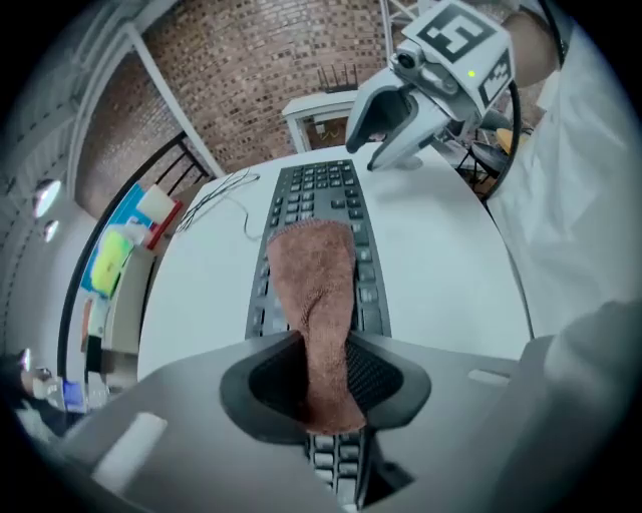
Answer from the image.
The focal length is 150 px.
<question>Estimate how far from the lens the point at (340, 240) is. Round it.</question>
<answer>Roughly 12 centimetres from the viewpoint.</answer>
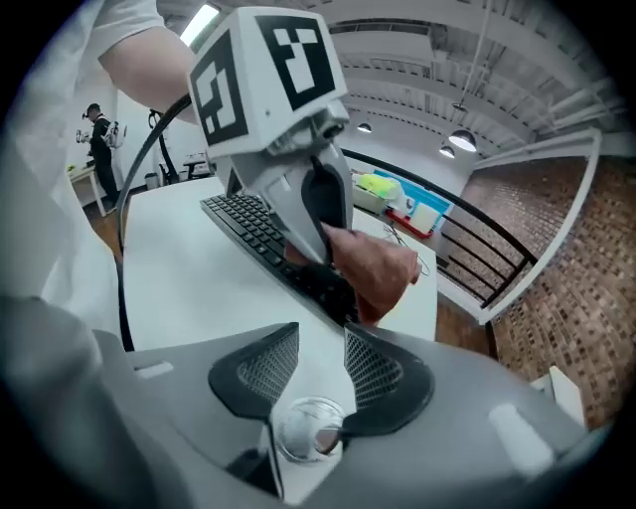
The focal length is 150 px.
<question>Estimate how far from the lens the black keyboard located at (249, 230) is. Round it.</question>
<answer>Roughly 24 centimetres from the viewpoint.</answer>
